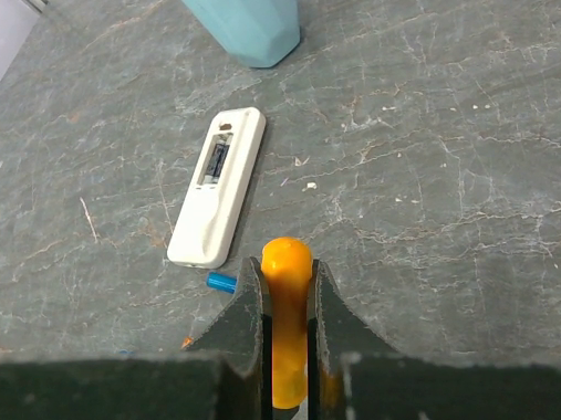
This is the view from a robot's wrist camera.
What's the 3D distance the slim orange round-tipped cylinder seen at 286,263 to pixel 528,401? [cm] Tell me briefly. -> 9.4 centimetres
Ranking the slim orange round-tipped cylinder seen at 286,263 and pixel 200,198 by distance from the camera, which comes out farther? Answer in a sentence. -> Pixel 200,198 is the farther one.
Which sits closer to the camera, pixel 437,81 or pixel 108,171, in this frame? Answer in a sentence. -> Pixel 437,81 sits closer.
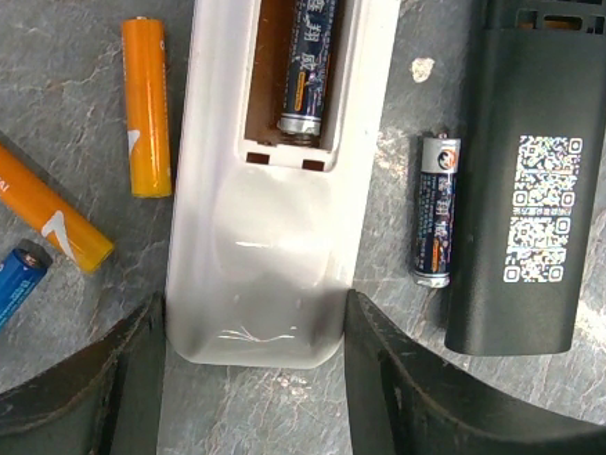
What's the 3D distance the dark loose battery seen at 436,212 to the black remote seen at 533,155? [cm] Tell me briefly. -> 2.9 centimetres
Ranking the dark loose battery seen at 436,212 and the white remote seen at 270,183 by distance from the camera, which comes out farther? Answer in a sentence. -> The dark loose battery is the farther one.
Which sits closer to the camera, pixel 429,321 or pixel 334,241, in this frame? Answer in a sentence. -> Pixel 334,241 sits closer.
